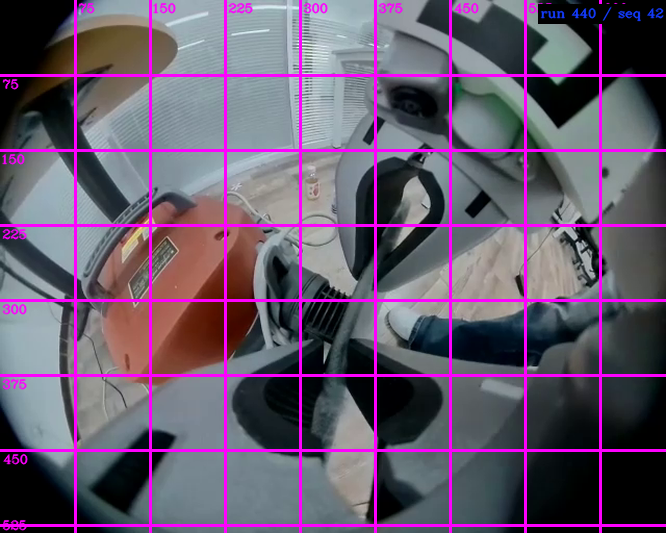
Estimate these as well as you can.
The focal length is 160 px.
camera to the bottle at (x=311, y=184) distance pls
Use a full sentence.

The camera is separated from the bottle at (x=311, y=184) by 70.2 centimetres.

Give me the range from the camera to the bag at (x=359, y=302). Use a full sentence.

From the lens, the bag at (x=359, y=302) is about 10.7 centimetres away.

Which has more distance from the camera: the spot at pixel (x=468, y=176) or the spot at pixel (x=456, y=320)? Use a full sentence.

Seen from the camera, of the spot at pixel (x=456, y=320) and the spot at pixel (x=468, y=176) the further one is the spot at pixel (x=456, y=320).

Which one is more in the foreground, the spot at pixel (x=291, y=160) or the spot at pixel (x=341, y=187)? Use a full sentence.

Checking the spot at pixel (x=291, y=160) against the spot at pixel (x=341, y=187), the one with less depth is the spot at pixel (x=341, y=187).

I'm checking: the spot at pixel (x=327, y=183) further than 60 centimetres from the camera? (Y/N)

Y.

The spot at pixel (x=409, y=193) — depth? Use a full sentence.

Relative to the camera, the spot at pixel (x=409, y=193) sits at a depth of 87.7 centimetres.

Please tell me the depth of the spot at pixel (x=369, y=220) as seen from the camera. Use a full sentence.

Along the camera's viewing axis, the spot at pixel (x=369, y=220) is 11.9 centimetres out.

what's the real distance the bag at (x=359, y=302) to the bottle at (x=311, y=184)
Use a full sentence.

A straight line from the bag at (x=359, y=302) to the bottle at (x=311, y=184) would be 72.6 centimetres long.

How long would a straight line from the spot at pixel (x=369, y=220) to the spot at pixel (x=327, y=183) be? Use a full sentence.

From the spot at pixel (x=369, y=220) to the spot at pixel (x=327, y=183) it is 85.8 centimetres.

